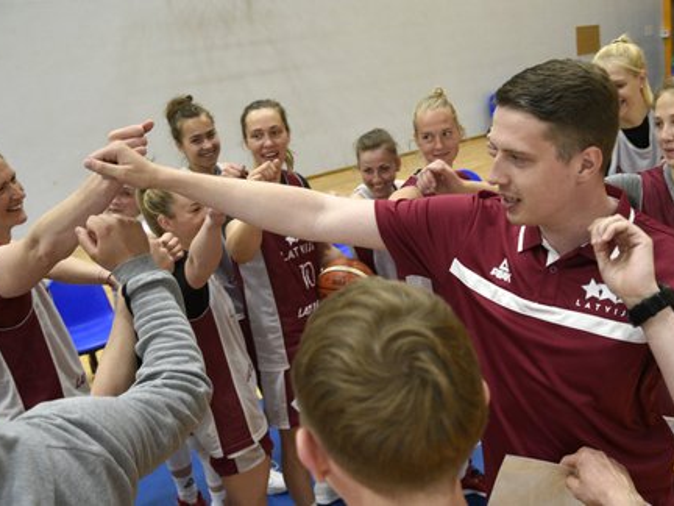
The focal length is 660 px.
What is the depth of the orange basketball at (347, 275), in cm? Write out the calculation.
Opposite edges: (318, 294), (370, 269)
Actual span ≈ 27.1 cm
Span in the image = √((370 - 318)² + (294 - 269)²) = 58 px
Depth = focal length · actual span / span in the image = 660 · 27.1 / 58 = 308.4 cm
